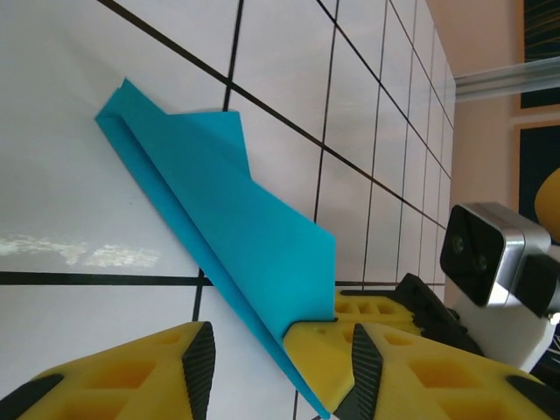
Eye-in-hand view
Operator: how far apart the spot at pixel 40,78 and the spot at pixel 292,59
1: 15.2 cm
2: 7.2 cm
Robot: 1
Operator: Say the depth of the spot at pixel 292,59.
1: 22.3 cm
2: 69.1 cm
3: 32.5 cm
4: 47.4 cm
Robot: 1
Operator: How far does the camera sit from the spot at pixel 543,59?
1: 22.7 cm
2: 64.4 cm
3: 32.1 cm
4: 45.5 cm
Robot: 2
